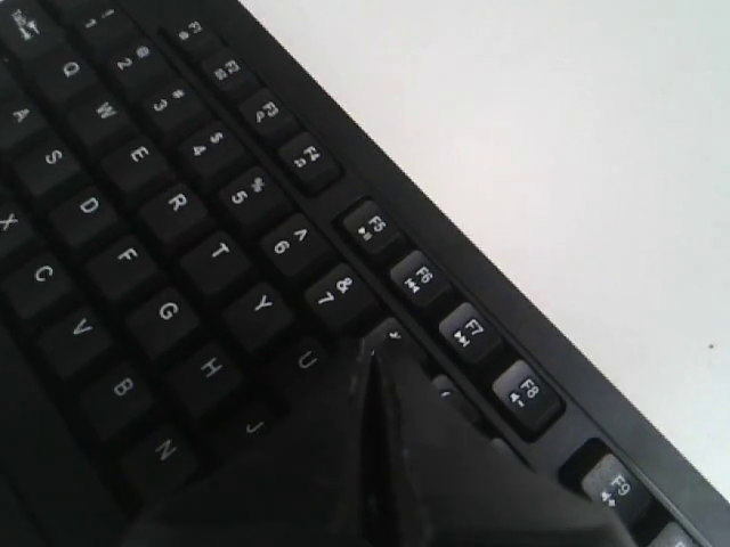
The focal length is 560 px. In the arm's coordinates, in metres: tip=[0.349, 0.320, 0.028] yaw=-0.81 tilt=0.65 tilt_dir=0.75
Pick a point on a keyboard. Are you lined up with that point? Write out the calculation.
Keyboard: at (207, 227)
Spot straight below the gripper: (367, 410)
Offset right in the image ≈ -0.044 m
Offset up in the image ≈ 0.047 m
Image right, in the arm's axes = (cos(yaw), sin(yaw)) = (cos(-0.81), sin(-0.81)) = (0.689, -0.724)
Image up, in the arm's axes = (-sin(yaw), cos(yaw)) = (0.724, 0.689)
Move = offset right × image right + offset up × image up = -0.044 × (0.689, -0.724) + 0.047 × (0.724, 0.689) = (0.004, 0.064) m
Target = tip + move = (0.349, 0.320) + (0.004, 0.064) = (0.353, 0.384) m
Length of the move = √(0.004² + 0.064²) = 0.064 m
Lined up (within 0.02 m)? 0.064 ≥ 0.02, so no
